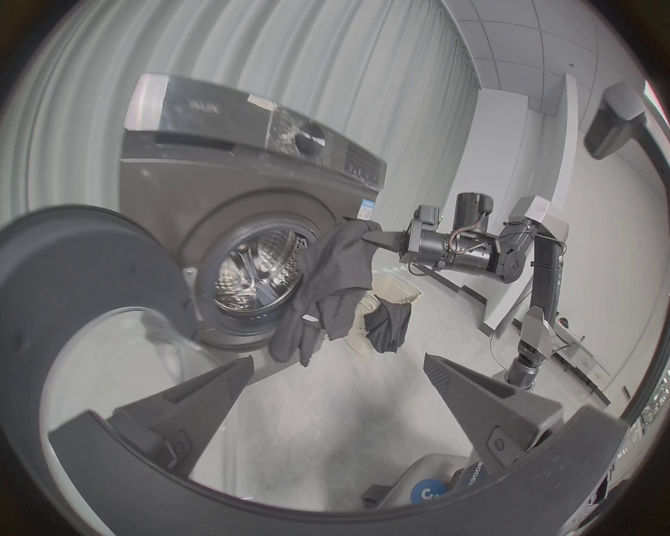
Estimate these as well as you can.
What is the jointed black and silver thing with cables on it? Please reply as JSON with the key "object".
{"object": "robotic arm"}
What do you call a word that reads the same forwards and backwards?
A palindrome
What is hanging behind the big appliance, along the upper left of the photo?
It is a pale, pleated curtain.
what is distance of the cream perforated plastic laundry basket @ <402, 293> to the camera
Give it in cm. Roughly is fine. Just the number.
104
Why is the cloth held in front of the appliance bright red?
The cloth isn't bright red; it is dark grey.
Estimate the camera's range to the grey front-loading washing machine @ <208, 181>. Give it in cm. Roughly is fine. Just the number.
23
